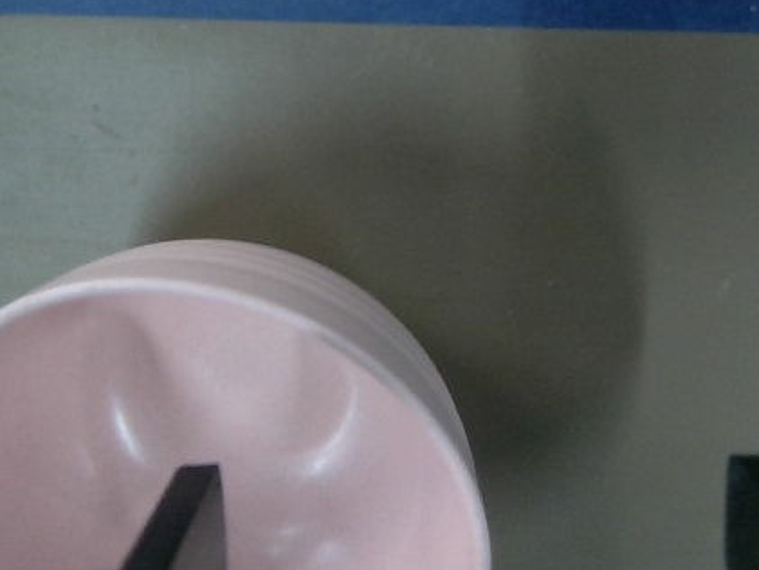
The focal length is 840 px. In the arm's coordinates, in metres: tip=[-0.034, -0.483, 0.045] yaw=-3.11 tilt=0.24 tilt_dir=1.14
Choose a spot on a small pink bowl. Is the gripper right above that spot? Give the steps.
Small pink bowl: at (170, 356)
Spot straight below the gripper: (470, 481)
Gap right in the image ≈ -0.076 m
Gap up in the image ≈ -0.001 m
Image right, in the arm's axes = (cos(yaw), sin(yaw)) = (cos(-3.11), sin(-3.11)) = (-1.000, -0.032)
Image up, in the arm's axes = (-sin(yaw), cos(yaw)) = (0.032, -1.000)
Move = gap right * image right + gap up * image up = -0.076 * (-1.000, -0.032) + (-0.001) * (0.032, -1.000) = (0.076, 0.003) m
Goal = tip + move = (-0.034, -0.483) + (0.076, 0.003) = (0.042, -0.480) m
Distance to move = sqrt(0.076^2 + 0.003^2) = 0.076 m
Lined up (within 0.02 m)? 0.076 >= 0.02, so no
